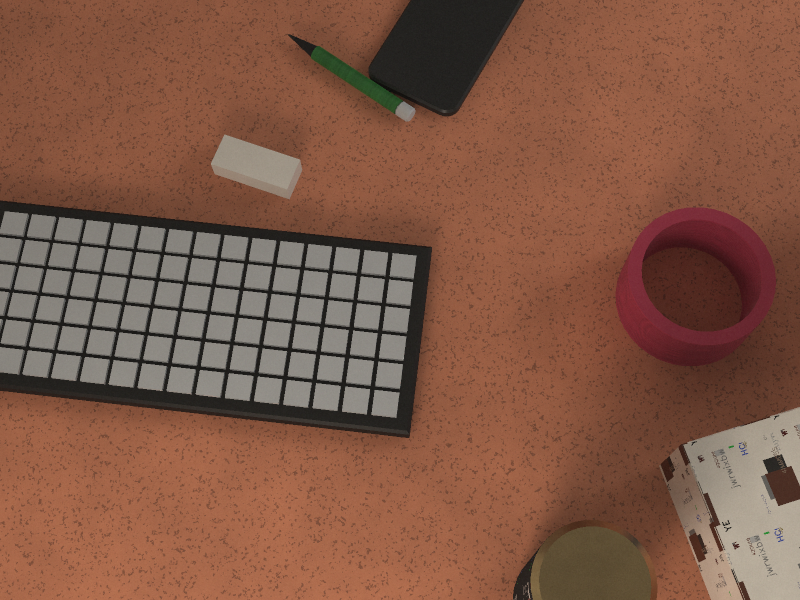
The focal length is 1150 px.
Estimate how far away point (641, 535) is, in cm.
72.5
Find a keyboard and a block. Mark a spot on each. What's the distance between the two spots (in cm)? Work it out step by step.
Keyboard: pixel (211, 318), depth ≈ 75.8 cm
Block: pixel (256, 166), depth ≈ 79.4 cm
Difference in the image plane ≈ 10.7 cm
Depth difference = 79.4 − 75.8 = 3.6 cm
Straight-line distance = √(difference in the image plane² + depth difference²) = √(10.7² + 3.6²) = 11.3 cm
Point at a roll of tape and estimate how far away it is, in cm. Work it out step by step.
Position in the image: (716, 243)
Edges: (660, 359), (731, 216)
Size in pixels = √((731 − 660)² + (359 − 216)²) = 160 px
Real size ≈ 10.3 cm
Distance from the camera = focal length × real size / size in pixels = 1150 × 10.3 / 160 = 74.0 cm
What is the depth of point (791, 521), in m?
0.661
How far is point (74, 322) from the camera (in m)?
0.758
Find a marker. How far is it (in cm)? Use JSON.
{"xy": [357, 79], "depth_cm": 82.2}
